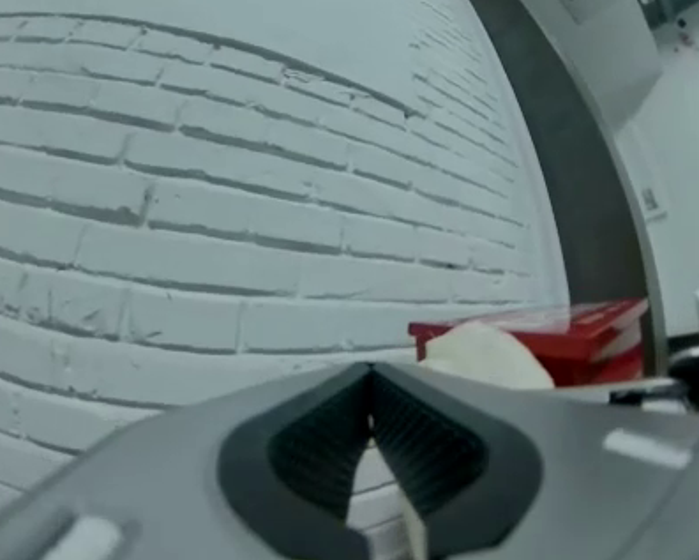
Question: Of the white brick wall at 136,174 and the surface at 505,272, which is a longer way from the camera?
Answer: the surface at 505,272

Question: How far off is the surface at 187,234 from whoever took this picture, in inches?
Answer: about 10.4 in

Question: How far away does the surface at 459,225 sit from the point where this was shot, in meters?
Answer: about 0.461 m

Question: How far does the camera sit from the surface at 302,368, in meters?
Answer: about 0.305 m

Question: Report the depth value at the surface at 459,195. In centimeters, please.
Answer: about 47.7 cm

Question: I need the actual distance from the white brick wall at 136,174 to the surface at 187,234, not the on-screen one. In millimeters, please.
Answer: about 96 mm

